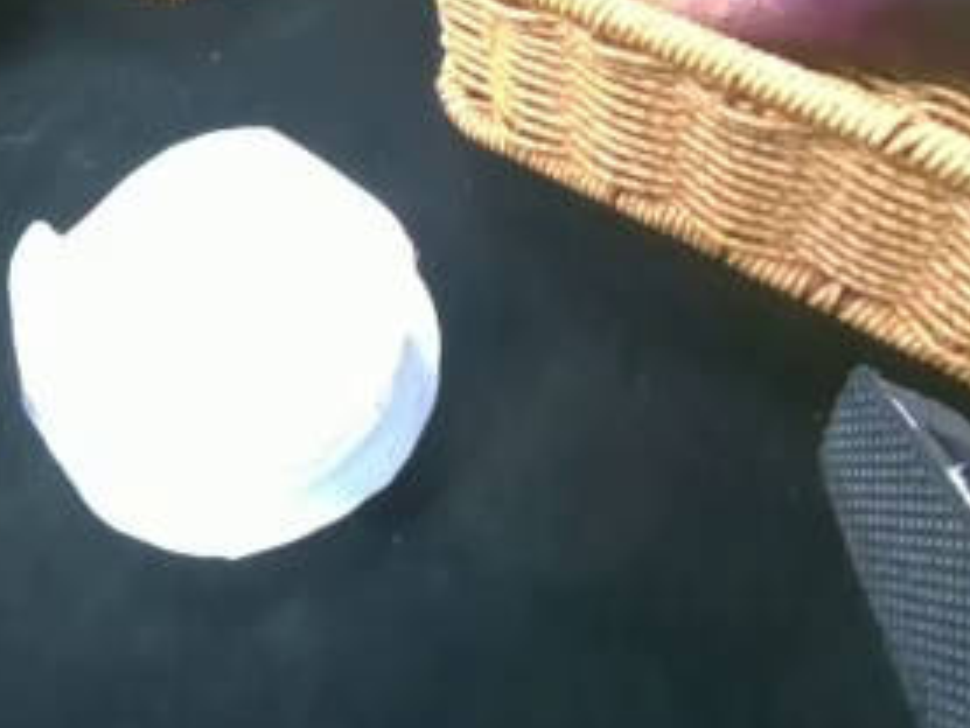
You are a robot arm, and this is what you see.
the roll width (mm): 99
